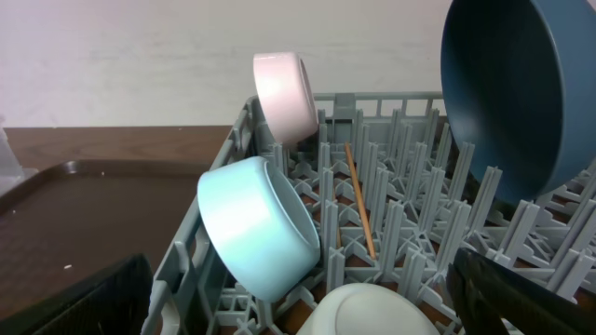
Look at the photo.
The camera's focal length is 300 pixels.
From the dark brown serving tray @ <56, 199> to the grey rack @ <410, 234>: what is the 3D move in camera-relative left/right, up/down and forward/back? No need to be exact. right 454 mm, down 27 mm and back 90 mm
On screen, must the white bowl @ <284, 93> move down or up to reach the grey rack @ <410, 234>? down
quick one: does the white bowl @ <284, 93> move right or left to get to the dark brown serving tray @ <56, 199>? left
